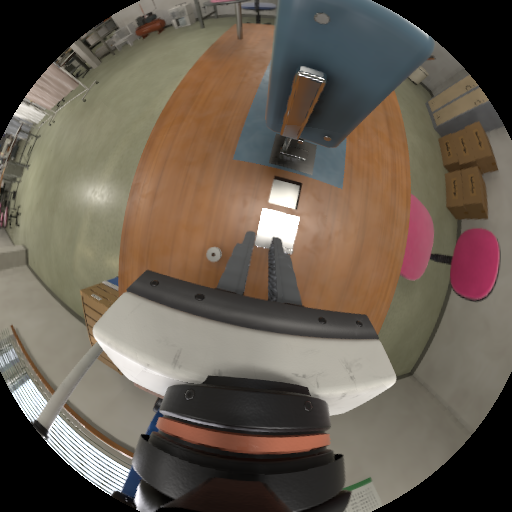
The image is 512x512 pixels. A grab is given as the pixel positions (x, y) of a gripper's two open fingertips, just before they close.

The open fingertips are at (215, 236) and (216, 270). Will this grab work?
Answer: Yes

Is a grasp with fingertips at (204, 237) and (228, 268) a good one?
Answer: Yes

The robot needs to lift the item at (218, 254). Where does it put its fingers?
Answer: [[201, 252], [228, 254]]

